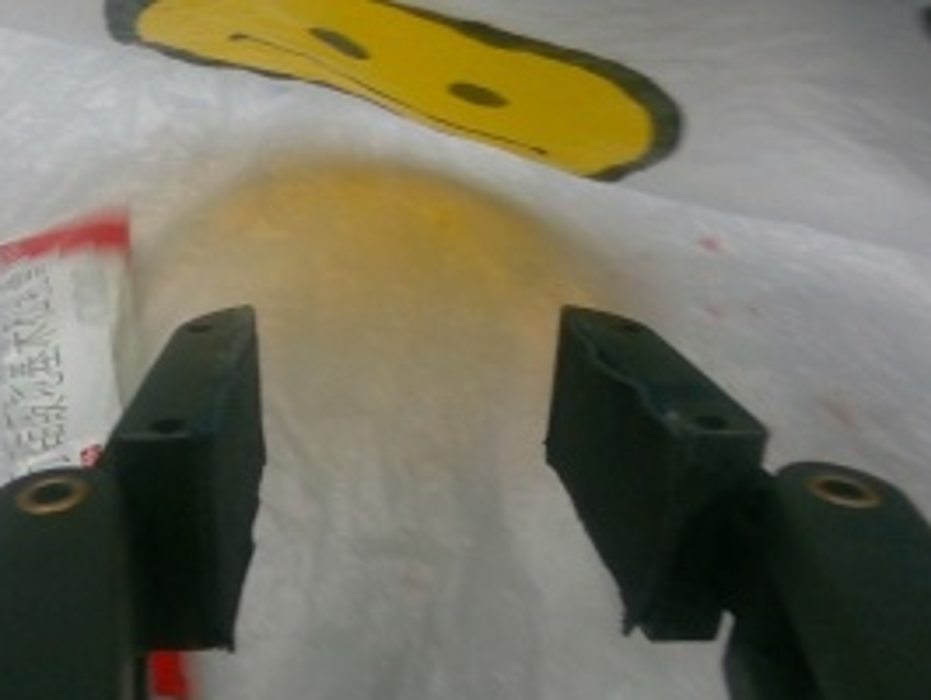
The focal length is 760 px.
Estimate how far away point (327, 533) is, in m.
0.134
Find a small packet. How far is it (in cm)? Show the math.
Pixel: (57, 358)
Opposite edges: (6, 344), (118, 338)
Apparent span = sqrt((118 - 6)^2 + (344 - 338)^2) = 112 px
Real span: about 2.1 cm
Distance = focal length * real span / apparent span = 760 * 2.1 / 112 = 14.2 cm
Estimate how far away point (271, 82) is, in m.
0.216
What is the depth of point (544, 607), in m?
0.132
